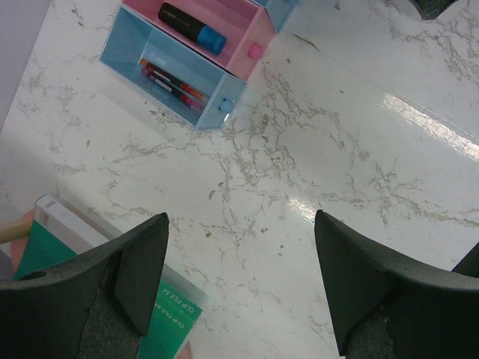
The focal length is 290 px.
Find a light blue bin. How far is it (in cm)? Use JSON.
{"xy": [133, 39], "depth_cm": 39.9}
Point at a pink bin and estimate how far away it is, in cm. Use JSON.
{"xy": [240, 20], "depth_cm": 38.6}
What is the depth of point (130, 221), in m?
0.474
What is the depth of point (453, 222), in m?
0.352
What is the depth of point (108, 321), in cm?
8.3
